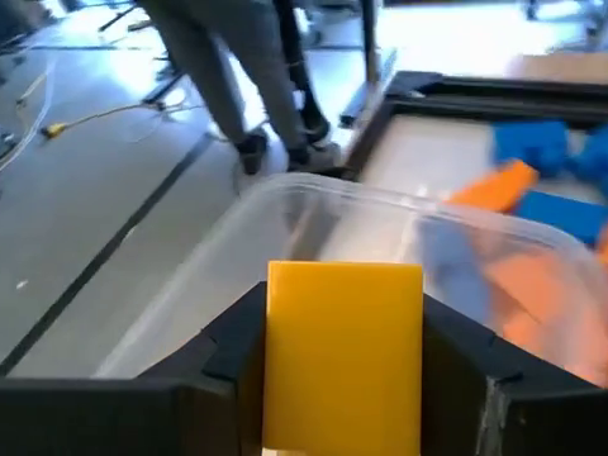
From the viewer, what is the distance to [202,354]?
0.219ft

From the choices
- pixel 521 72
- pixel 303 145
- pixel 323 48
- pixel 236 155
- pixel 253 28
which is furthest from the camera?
pixel 323 48

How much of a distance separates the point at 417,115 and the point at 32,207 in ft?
7.216

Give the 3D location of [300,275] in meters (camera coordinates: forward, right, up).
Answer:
(0.084, -0.001, -0.010)

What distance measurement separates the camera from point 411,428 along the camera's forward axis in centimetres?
7.9

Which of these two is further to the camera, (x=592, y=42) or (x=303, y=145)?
(x=592, y=42)

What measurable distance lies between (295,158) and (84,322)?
43.16 inches

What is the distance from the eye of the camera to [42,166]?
232.0 centimetres

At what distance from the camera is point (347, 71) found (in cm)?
237.4

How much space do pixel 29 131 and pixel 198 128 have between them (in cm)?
132.5

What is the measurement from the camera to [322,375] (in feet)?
0.263

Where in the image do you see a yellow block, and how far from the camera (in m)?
(346,342), 0.081 m

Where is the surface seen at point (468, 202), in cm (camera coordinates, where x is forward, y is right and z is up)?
(37.7, 14.7, 2.3)

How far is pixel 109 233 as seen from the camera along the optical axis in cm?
181.0

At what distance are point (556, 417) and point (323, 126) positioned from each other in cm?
198.2

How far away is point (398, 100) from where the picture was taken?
21.07 inches

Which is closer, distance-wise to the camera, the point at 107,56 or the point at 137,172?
the point at 137,172

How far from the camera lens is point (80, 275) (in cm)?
165.9
